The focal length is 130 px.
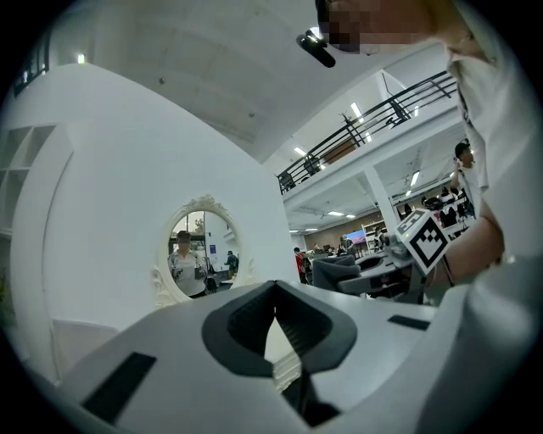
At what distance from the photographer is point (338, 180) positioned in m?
2.511

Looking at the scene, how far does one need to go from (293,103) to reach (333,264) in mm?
4523

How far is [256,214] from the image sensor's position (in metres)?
1.046

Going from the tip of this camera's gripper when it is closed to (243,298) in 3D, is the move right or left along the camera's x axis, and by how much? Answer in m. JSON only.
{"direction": "left", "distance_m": 0.026}

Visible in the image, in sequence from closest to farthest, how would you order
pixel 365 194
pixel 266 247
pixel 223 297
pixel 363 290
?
pixel 223 297, pixel 363 290, pixel 266 247, pixel 365 194

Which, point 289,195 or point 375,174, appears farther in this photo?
point 289,195

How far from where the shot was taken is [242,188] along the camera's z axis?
3.429 feet

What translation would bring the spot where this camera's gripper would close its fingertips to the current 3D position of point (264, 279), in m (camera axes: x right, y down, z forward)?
(-0.056, 0.397, 0.755)

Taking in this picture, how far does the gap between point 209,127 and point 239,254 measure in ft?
4.027

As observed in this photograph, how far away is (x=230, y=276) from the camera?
2.479 ft

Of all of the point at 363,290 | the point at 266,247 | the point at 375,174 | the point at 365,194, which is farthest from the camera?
the point at 365,194

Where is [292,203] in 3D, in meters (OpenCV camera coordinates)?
(0.588, -0.359, 3.501)

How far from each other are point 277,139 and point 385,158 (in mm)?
3464

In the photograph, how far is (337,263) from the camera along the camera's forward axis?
0.196 metres

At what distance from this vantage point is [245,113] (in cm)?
339.3

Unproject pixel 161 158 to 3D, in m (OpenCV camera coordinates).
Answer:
(-0.734, -0.395, 0.662)

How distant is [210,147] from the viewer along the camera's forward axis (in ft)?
3.190

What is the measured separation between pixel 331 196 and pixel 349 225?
330.8 centimetres

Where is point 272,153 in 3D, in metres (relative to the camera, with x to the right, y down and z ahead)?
(0.066, -2.429, 4.571)

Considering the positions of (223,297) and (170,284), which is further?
(170,284)

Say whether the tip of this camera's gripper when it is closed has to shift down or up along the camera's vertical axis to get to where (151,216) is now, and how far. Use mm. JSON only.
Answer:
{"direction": "up", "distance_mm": 55}

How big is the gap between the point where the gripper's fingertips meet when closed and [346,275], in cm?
13.6

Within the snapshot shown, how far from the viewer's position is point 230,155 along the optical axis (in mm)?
1099

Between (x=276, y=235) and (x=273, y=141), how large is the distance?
4.273 meters

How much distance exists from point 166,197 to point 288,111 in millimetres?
4271

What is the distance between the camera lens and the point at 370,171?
2015 mm

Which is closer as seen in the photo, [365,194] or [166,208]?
[166,208]
